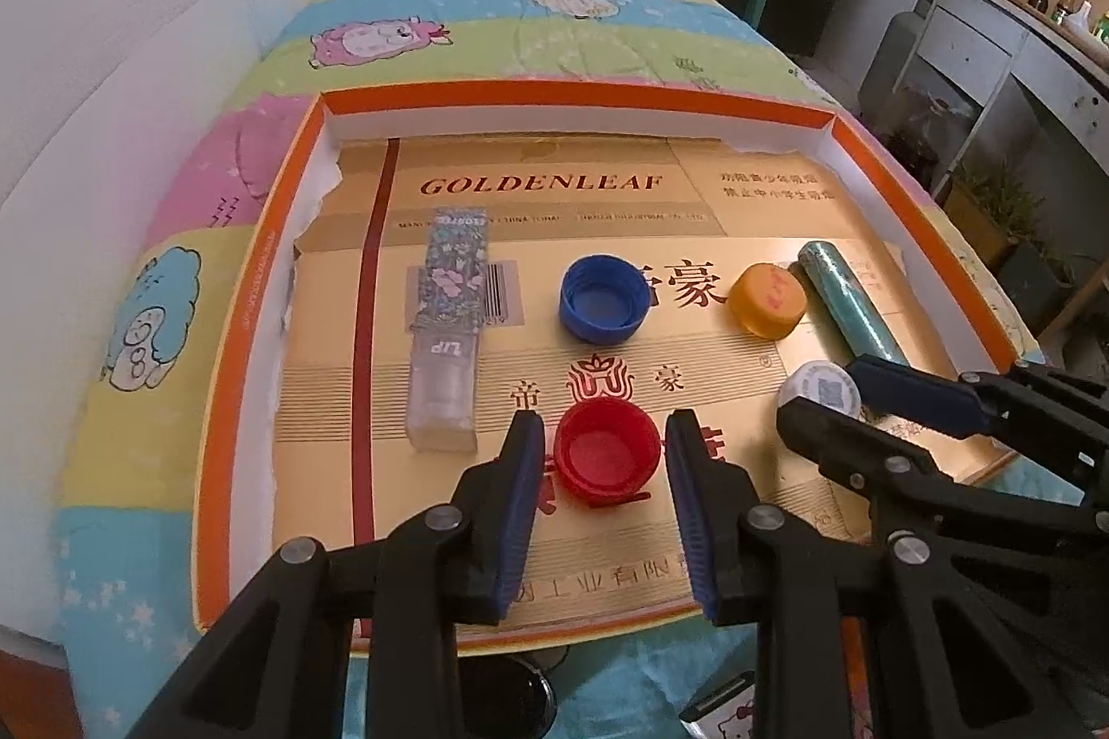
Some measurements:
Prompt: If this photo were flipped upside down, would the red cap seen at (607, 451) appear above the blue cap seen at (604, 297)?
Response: yes

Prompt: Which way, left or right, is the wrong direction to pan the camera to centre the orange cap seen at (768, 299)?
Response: left

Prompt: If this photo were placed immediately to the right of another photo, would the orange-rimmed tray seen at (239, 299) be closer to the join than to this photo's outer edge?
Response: yes

